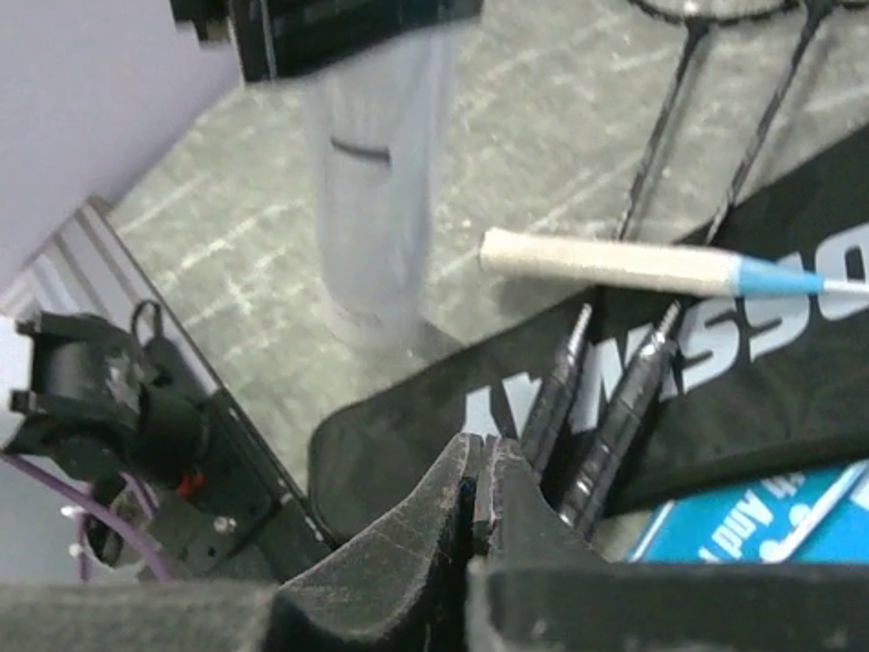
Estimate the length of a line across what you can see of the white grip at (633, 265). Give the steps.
Actual size ≈ 15.7 cm
Edge pixels: (479, 251), (733, 275)
Size in pixels = √((733 - 479)² + (275 - 251)²) = 255 px
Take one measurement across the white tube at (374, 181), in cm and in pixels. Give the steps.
Actual size ≈ 5.4 cm
Edge pixels: (315, 174), (435, 190)
Size in pixels = √((435 - 315)² + (190 - 174)²) = 121 px
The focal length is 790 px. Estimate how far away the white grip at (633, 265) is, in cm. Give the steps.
Depth = focal length · actual size / size in pixels = 790 · 15.7 / 255 = 48.6 cm
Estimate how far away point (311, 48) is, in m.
0.254
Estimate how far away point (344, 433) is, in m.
0.525
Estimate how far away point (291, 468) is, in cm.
54.8
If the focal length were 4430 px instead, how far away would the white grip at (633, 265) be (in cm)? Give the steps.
Depth = focal length · actual size / size in pixels = 4430 · 15.7 / 255 = 272.7 cm
